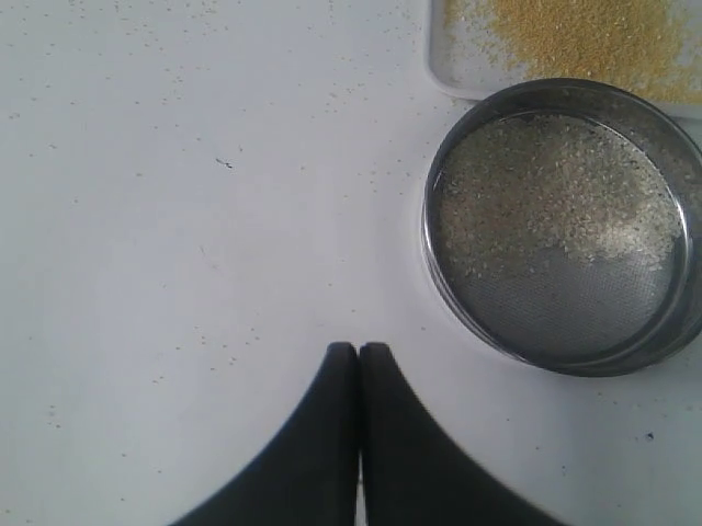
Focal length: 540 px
i need the depth for the tray seen at (444, 67)
Give it in millimetres. Roughly is fine. Say it as you would aloud.

Four hundred thirty-seven millimetres.

Report the depth value at the surface at (105, 418). Give it in millimetres. Roughly is fine. Say it as you would aloud.

Three hundred sixty-five millimetres.

Compute the norm of the vector from the tray seen at (444, 67) to the surface at (69, 76). Give it in millimetres. Roughly is fine. Say it as you would aloud.

Two hundred ninety-seven millimetres.

From where this photo was taken, how far away is the surface at (69, 76), in millimetres? Roughly is fine. Say it as you would aloud.

Four hundred twenty-eight millimetres.

